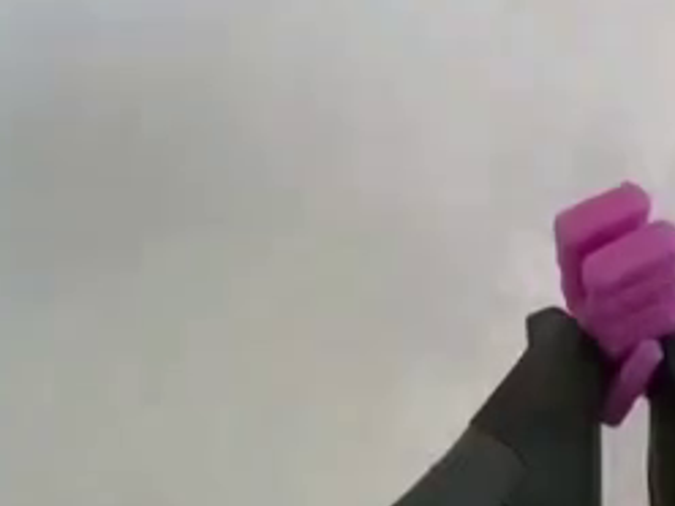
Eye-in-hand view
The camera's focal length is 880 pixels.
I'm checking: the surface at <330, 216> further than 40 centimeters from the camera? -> no
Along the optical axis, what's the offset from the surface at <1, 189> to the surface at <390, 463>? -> 5.3 centimeters
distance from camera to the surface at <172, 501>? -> 18.2 centimeters
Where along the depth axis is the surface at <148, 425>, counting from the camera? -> 17.5 centimeters
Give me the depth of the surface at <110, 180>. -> 15.7 centimeters
